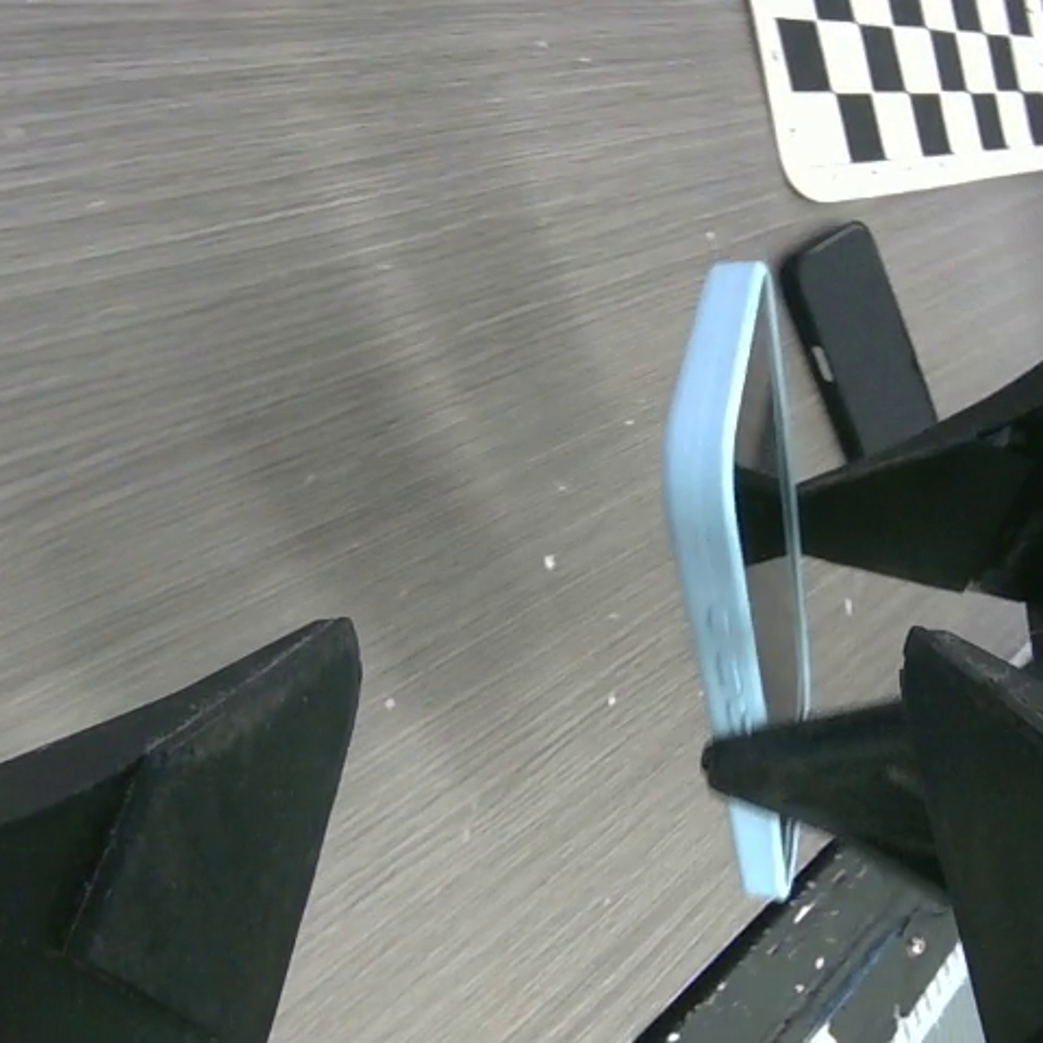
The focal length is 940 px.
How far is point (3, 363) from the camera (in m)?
0.246
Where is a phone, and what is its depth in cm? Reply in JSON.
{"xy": [729, 422], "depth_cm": 15.3}
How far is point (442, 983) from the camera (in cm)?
31.9
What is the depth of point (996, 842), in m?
0.108
